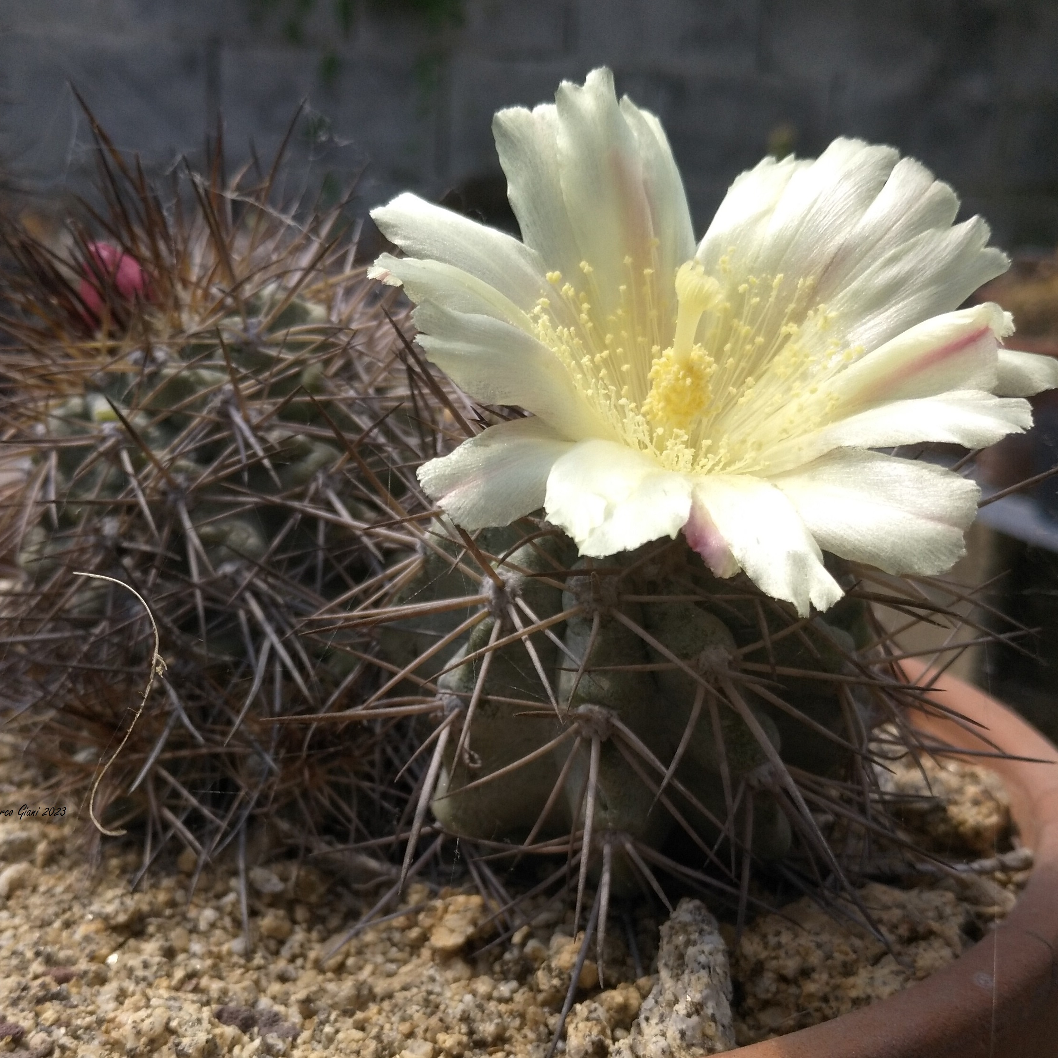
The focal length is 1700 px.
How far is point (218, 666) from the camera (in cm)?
19.0
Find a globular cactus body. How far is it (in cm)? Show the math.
Location: (645, 707)
Endpoints: (383, 635), (869, 766)
Apparent span = √((869 − 383)² + (766 − 635)²) = 503 px
Actual span ≈ 4.7 cm
Distance from the camera = focal length × actual span / apparent span = 1700 × 4.7 / 503 = 15.9 cm
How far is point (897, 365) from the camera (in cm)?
15.1
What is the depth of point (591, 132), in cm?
15.9
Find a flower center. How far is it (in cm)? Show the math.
Location: (703, 361)
Endpoints: (539, 336), (858, 356)
Apparent span = √((858 − 539)² + (356 − 336)²) = 320 px
Actual span ≈ 3.0 cm
Distance from the camera = focal length × actual span / apparent span = 1700 × 3.0 / 320 = 15.9 cm
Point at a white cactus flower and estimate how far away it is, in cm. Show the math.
Location: (716, 351)
Endpoints: (377, 267), (1026, 425)
Apparent span = √((1026 − 377)² + (425 − 267)²) = 668 px
Actual span ≈ 6.2 cm
Distance from the camera = focal length × actual span / apparent span = 1700 × 6.2 / 668 = 15.8 cm
